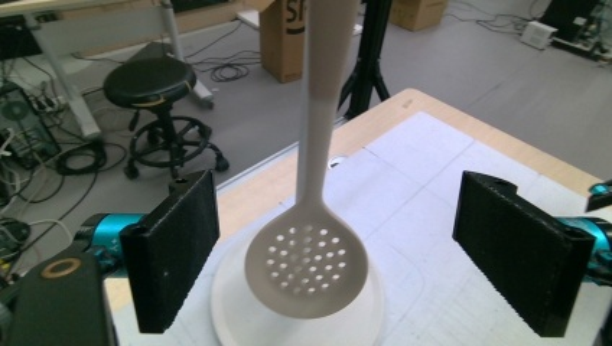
Prompt: Tell me how far into the scene the slotted spoon @ [308, 265] sits, measured from the camera.
A: 1.8 feet
B: 0.9 feet
Response: B: 0.9 feet

Prompt: At what distance from the camera does the surface at [42, 216] appear?
A: 36.6 feet
B: 17.3 feet
C: 3.9 feet
D: 8.2 feet
Response: C: 3.9 feet

Prompt: What's the depth to the surface at [256, 18]?
A: 8.5 feet
B: 4.0 feet
Response: A: 8.5 feet

Prompt: For the log: distance between the slotted spoon @ [308, 265] and the surface at [256, 18]?
A: 2.4 feet
B: 4.6 feet
C: 9.0 feet
D: 17.3 feet
Response: C: 9.0 feet

Prompt: Can you estimate how far the surface at [494, 28] is from the surface at [504, 74]?
A: 1.4 feet
B: 3.1 feet
Response: B: 3.1 feet

